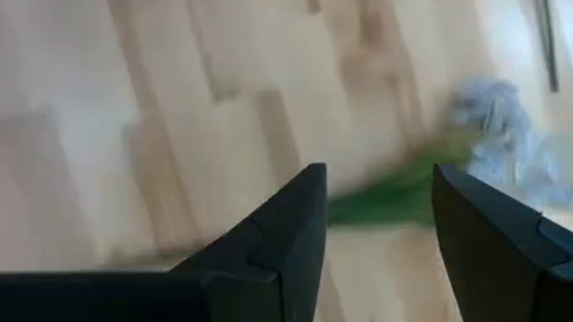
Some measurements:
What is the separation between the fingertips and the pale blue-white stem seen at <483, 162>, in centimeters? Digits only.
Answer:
21.5
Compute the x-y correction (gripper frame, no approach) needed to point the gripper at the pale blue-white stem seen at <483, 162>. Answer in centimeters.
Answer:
right by 8.6 and down by 8.6
